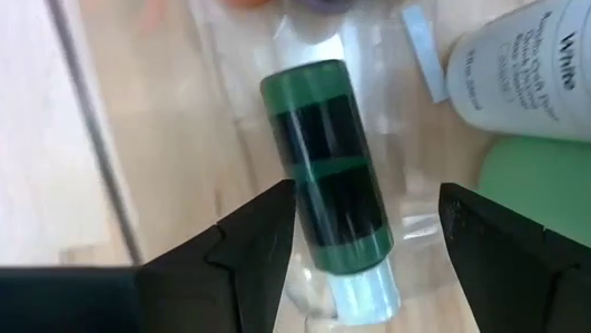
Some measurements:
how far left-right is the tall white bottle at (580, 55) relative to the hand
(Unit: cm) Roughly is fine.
For the fingers to line up with the tall white bottle at (580, 55), the hand should shift 5 cm to the right.
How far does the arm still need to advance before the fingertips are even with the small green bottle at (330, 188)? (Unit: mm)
Along the tool axis, the small green bottle at (330, 188) sits beyond the tool tip by 6 mm.
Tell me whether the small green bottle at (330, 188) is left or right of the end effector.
With respect to the fingers, the small green bottle at (330, 188) is located on the left.
